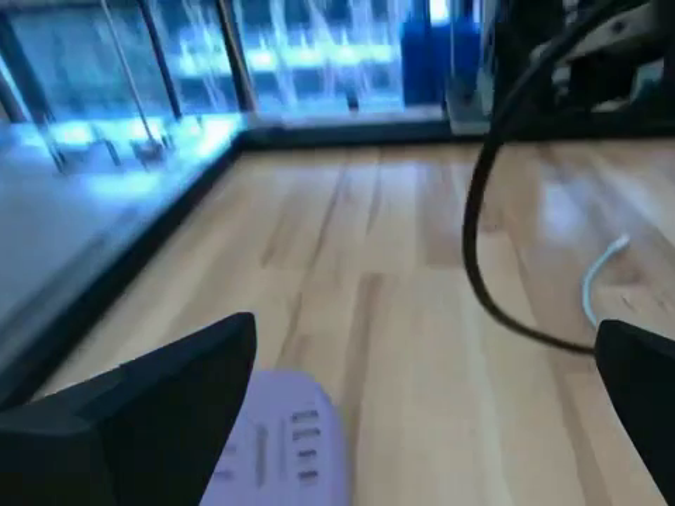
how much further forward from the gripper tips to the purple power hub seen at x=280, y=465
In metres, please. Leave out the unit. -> 0.059
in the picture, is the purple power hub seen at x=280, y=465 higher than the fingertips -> no
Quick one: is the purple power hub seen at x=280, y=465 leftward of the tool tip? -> yes
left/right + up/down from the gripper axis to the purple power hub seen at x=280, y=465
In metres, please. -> 0.056 to the left, then 0.098 down
